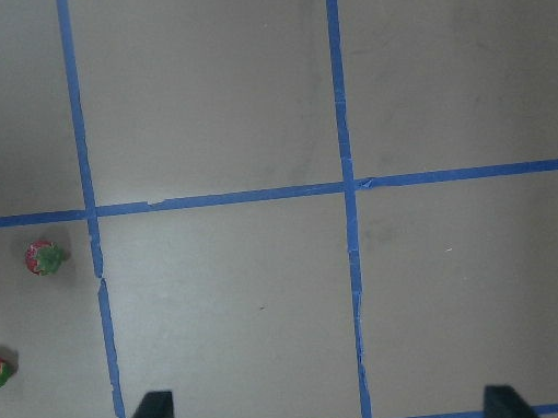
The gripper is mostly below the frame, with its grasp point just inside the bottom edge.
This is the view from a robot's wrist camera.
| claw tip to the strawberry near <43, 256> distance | 38.0 centimeters |
